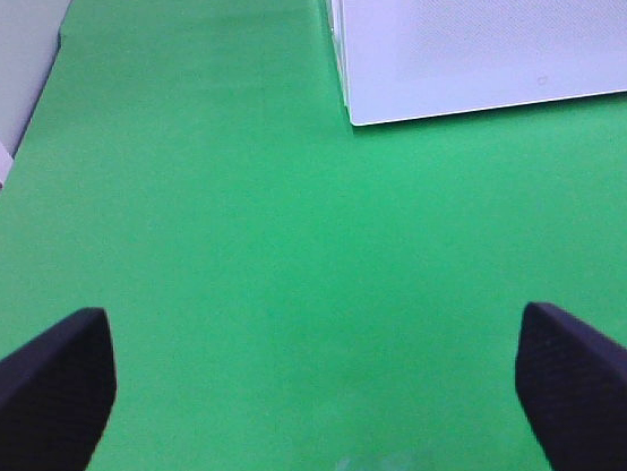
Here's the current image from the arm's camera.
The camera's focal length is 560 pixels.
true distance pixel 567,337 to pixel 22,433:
92 millimetres
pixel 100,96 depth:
639 millimetres
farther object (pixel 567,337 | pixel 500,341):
pixel 500,341
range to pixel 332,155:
532 millimetres
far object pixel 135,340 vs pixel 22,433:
pixel 135,340
